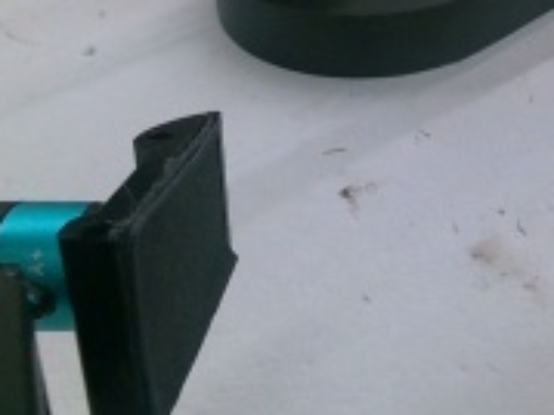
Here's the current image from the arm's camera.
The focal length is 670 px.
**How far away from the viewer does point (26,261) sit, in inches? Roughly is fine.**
around 3 inches

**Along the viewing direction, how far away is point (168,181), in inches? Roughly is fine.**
around 3 inches

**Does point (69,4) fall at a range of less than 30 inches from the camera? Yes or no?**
yes

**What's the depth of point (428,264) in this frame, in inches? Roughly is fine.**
around 8 inches

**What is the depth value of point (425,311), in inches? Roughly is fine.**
around 7 inches

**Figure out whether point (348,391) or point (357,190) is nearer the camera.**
point (348,391)

